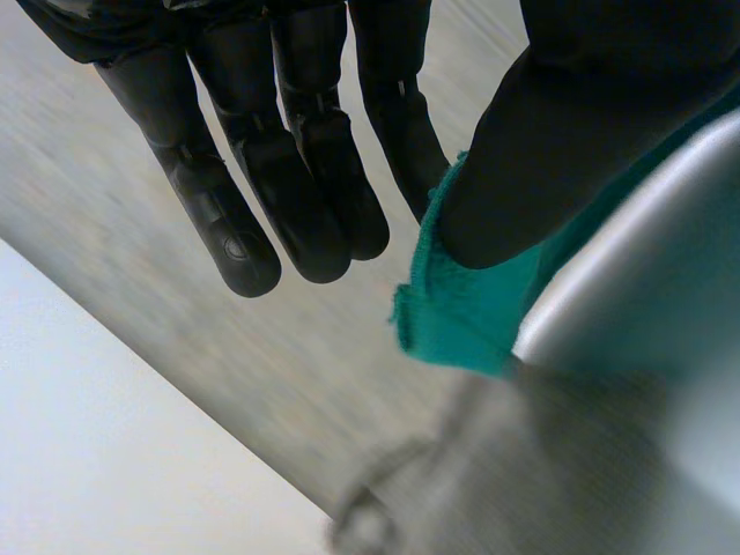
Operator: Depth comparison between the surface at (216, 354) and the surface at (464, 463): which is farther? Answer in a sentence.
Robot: The surface at (216, 354) lies farther out.
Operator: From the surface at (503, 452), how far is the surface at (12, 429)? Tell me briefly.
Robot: Around 499 mm.
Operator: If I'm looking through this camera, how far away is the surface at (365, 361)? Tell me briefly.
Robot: 553 mm or so.
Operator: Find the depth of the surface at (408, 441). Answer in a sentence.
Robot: That's 559 mm.
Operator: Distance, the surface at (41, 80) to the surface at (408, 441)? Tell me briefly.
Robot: Around 615 mm.
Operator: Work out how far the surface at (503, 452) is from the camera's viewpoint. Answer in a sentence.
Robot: It's about 302 mm away.
